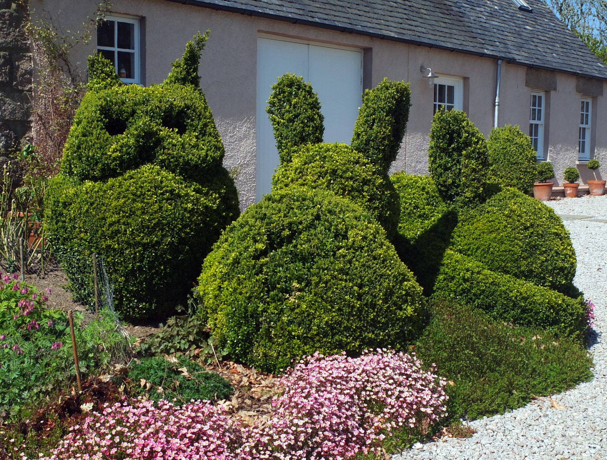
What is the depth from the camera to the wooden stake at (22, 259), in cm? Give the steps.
Edge pixels: (21, 237), (23, 281)
Actual size across the view ~ 40.8 cm
Size in the image = sqrt((23 - 21)**2 + (281 - 237)**2) = 44 px
Focal length ~ 570 px
Depth = focal length * actual size / size in the image = 570 * 40.8 / 44 = 528.5 cm
